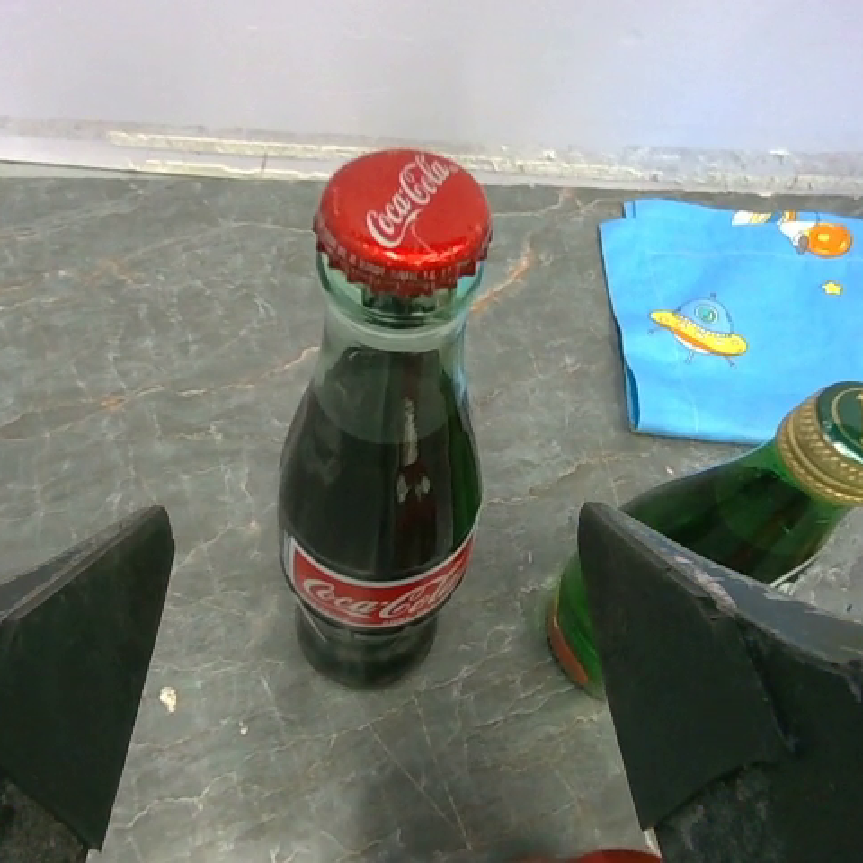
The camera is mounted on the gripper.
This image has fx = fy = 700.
Input: Does the extended centerline of the gripper come within 3 cm of the red cap at pixel (401, 223)? Return a boolean.
Output: False
Input: From the jaws, how far left or right is the green bottle at pixel (761, 511) (cm)?
Output: 10.5 cm to the right
Input: whats the distance to the Coca-Cola bottle at pixel (378, 459) from the gripper fingers
In cm, please.
Output: 1.4 cm
Input: From where this photo was taken, how far away is the green bottle at pixel (761, 511) (cm)?
Output: 18.8 cm
